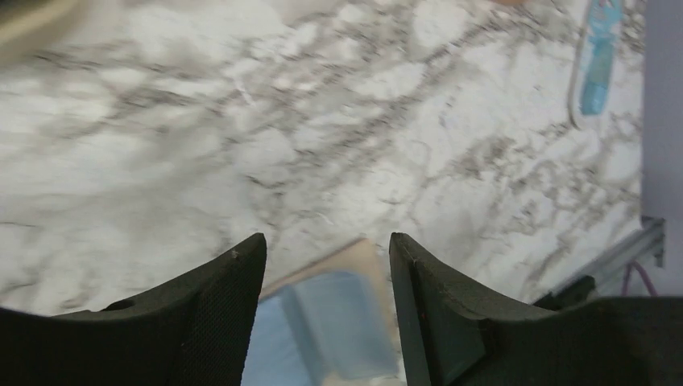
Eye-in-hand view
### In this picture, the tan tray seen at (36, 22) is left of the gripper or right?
left

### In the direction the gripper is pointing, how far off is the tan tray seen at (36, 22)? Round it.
about 10 centimetres

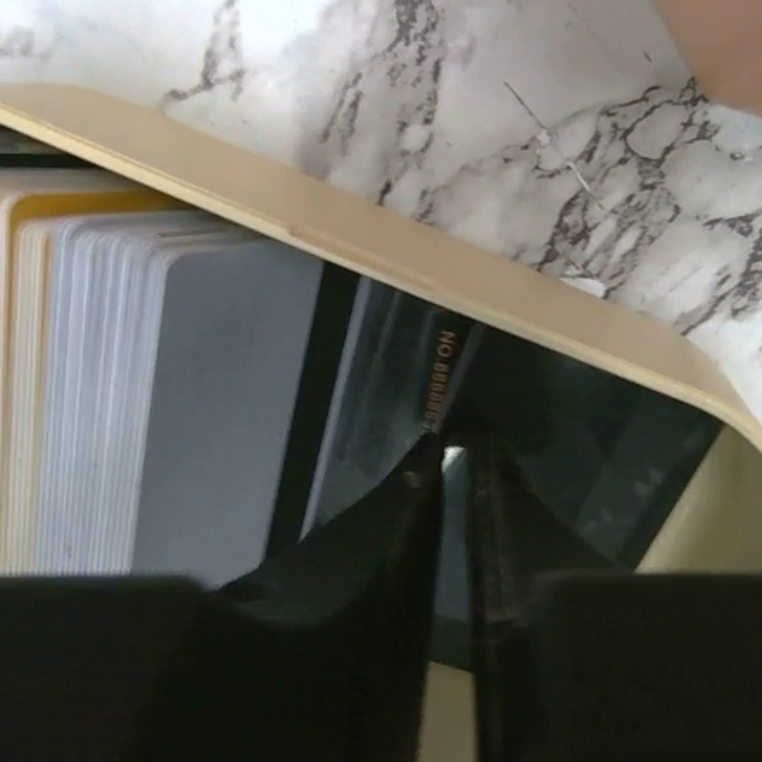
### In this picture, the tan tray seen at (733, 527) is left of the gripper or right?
right

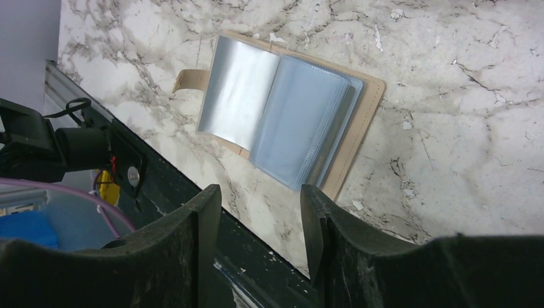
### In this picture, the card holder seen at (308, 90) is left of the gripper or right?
right

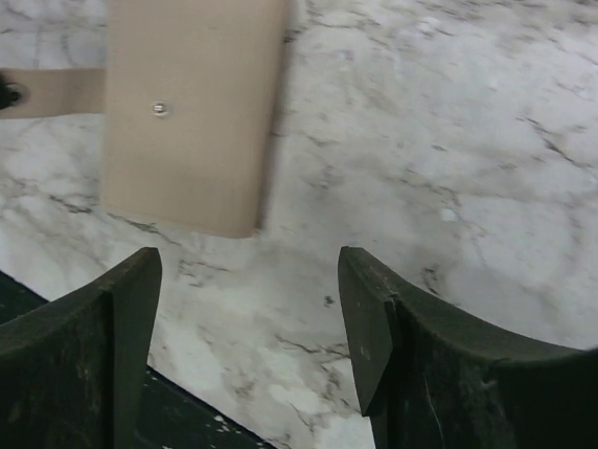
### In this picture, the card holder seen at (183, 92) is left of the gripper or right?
left

